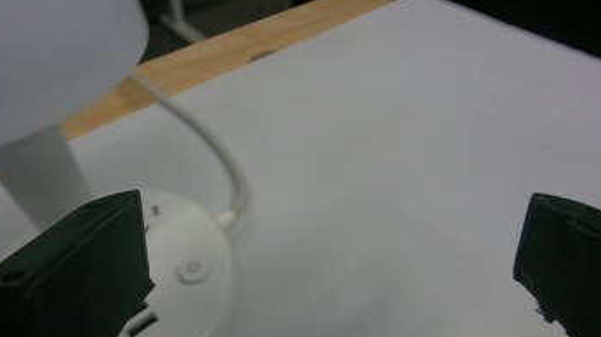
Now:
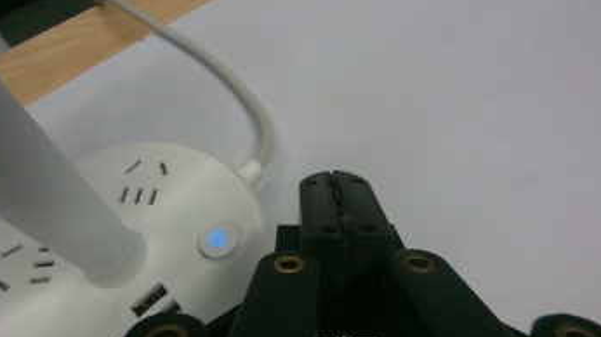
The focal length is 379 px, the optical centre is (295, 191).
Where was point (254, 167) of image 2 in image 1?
[228, 215]
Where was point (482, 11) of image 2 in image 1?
[425, 107]
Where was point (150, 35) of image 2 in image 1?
[154, 104]
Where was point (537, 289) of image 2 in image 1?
[449, 328]
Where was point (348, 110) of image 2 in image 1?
[311, 177]
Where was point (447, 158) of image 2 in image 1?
[386, 221]
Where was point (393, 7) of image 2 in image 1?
[355, 99]
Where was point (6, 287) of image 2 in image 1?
hidden
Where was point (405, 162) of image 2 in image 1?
[353, 221]
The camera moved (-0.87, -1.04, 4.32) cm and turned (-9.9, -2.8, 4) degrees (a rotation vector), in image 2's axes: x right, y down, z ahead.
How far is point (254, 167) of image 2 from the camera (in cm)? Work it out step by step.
In image 1: (228, 215)
Lens distortion: small
Corrected for the turn = (228, 215) rotated by (9.9, 2.8, -4) degrees = (246, 153)
Disparity in y = 153 - 167 = -14 px
Pixels from centre = 153 - 191 = -38 px
Depth = (focal length · move down - pixels from centre · move ahead) / disparity = (379 · (-1.04) - (-38) · 4.32) / (-14) = (-394.16 - (-164.16)) / (-14) = -230 / (-14) = 16.4 cm
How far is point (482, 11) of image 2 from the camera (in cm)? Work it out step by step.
In image 1: (425, 107)
Lens distortion: small
Corrected for the turn = (425, 107) rotated by (9.9, 2.8, -4) degrees = (445, 22)
Disparity in x = 445 - 482 = -37 px
Pixels from centre = 445 - 295 = 150 px
Depth = (focal length · move right - pixels from centre · move ahead) / disparity = (379 · (-0.87) - 150 · 4.32) / (-37) = (-329.73 - 648) / (-37) = -977.73 / (-37) = 26.4 cm
